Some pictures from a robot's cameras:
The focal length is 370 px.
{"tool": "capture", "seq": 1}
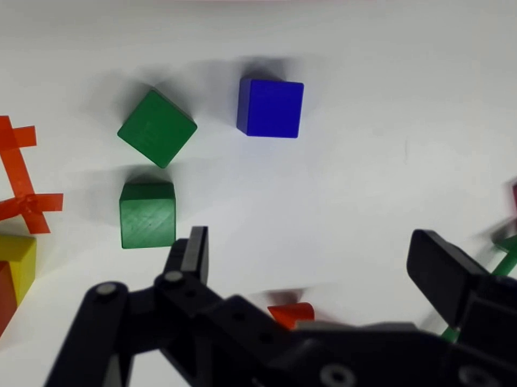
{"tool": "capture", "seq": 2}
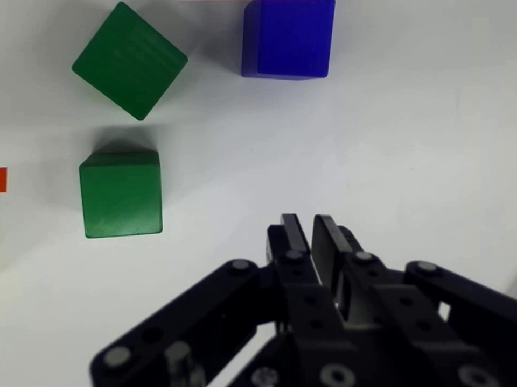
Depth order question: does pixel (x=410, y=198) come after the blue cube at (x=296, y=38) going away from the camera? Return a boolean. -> True
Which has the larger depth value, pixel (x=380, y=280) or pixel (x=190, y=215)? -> Pixel (x=190, y=215)
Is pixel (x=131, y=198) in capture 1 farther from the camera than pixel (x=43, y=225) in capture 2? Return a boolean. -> True
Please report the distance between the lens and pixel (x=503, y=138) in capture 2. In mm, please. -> 368 millimetres
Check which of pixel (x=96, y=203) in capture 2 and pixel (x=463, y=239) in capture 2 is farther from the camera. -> Pixel (x=463, y=239) in capture 2
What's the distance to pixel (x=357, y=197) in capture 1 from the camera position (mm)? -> 441 millimetres
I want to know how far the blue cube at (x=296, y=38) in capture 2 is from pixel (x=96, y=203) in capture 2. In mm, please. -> 165 millimetres
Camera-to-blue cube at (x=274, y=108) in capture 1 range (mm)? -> 330 millimetres
